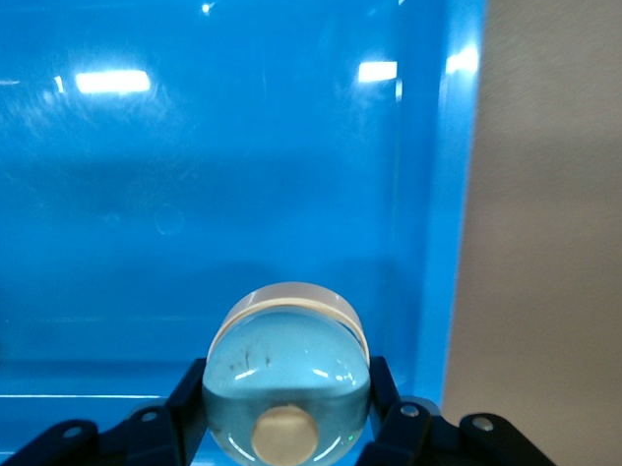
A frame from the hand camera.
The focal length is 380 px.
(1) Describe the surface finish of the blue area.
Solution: Smooth and glossy, with bright light reflections
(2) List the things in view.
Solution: Blue tray, clear rounded container, black gripper fingers, beige-brown surface
(3) Estimate depth: the surface at (450,243).
Solution: 6.4 inches
(4) Could you estimate how far the tray floor at (244,194) is from the camera?
Solution: 7.4 inches
(5) which one is more distant the surface at (36,377) or the spot at (289,375)
Solution: the surface at (36,377)
(6) Give me the direct distance from the spot at (289,375) to the tray floor at (244,194).
Solution: 3.9 inches
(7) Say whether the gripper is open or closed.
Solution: The gripper is partly open, with its black fingers on either side of a clear round object.
